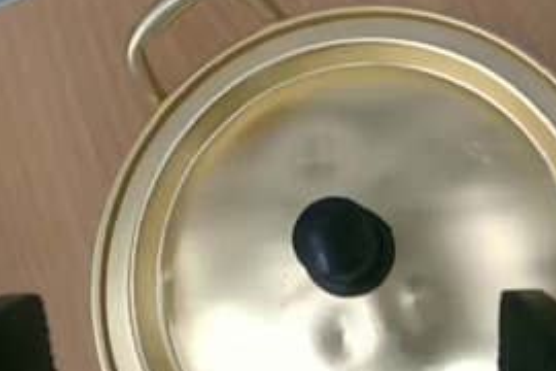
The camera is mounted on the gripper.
Input: To slide the lid away from the centre of the photo, which side of it should you push on, left or right?
Output: Left.
Input: Which vertical rule-of-thirds line is the lid nearer to: left or right?
Output: Right.
